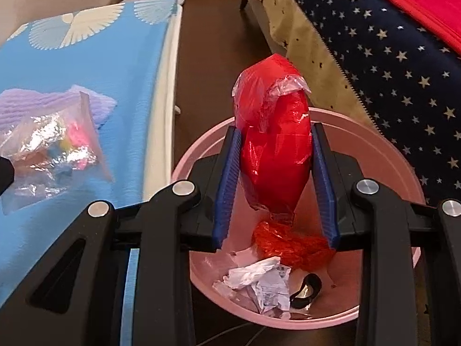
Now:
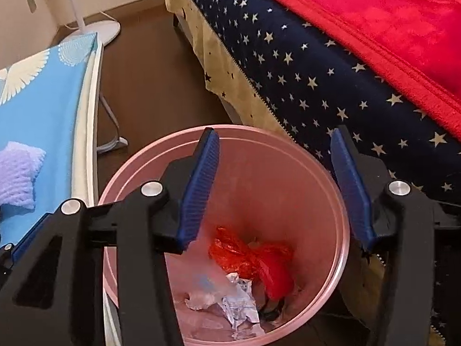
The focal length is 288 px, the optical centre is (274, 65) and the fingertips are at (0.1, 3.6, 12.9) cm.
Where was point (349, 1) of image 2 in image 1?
[457, 17]
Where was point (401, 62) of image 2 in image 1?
out of view
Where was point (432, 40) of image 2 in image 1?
out of view
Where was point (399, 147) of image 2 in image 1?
out of view
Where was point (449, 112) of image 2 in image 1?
out of view
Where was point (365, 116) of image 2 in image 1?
out of view
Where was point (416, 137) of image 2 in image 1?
out of view
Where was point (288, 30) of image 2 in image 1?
[404, 31]
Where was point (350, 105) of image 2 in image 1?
[460, 106]
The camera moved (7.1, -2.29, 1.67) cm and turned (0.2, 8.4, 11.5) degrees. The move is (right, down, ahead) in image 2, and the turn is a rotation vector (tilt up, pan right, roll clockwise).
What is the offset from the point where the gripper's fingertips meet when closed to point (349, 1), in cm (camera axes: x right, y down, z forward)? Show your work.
In image 1: (457, 17)
Lens distortion: too large to triangulate
Depth ≈ 27.1 cm
Right of the camera ≈ 7.4 cm
Down from the camera ≈ -6.3 cm
Offset = (right, down, depth) - fingertips = (7.4, -6.3, 27.1) - (0.1, 3.6, 12.9) = (7.3, -9.9, 14.2) cm
Between the fingers? no
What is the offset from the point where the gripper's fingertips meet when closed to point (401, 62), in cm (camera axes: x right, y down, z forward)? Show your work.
In image 1: out of view, so can't triangulate
Depth ≈ 18.7 cm
Right of the camera ≈ 8.9 cm
Down from the camera ≈ -0.2 cm
Offset = (right, down, depth) - fingertips = (8.9, -0.2, 18.7) - (0.1, 3.6, 12.9) = (8.8, -3.8, 5.8) cm
Between the fingers? no
